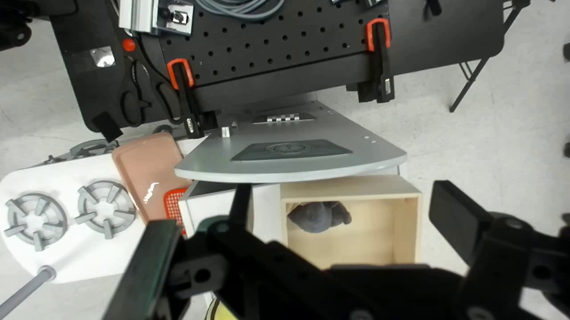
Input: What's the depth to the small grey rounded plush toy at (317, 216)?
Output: roughly 30.9 centimetres
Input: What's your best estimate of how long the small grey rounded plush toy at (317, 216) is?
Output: roughly 5.6 centimetres
